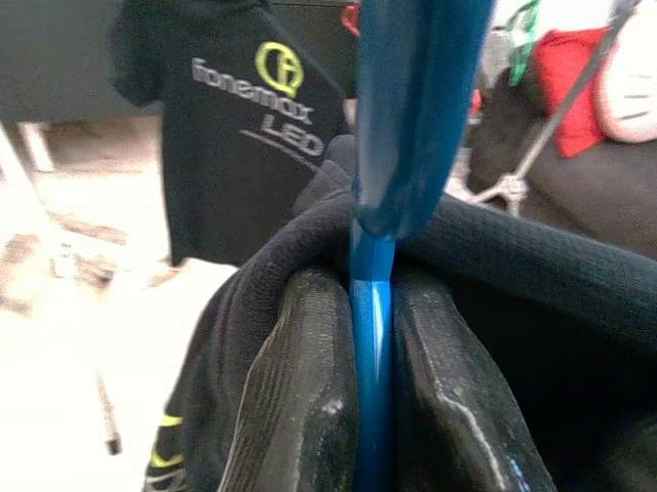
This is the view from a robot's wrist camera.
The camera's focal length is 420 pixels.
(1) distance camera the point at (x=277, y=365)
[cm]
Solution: 6.0 cm
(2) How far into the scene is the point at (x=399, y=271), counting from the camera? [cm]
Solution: 8.1 cm
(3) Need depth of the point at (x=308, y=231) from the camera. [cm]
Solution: 8.4 cm
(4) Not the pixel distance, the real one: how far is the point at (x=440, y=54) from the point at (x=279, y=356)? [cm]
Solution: 4.5 cm
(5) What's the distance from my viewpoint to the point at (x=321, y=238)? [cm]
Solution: 8.2 cm
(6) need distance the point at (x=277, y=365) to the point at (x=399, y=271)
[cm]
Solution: 3.2 cm
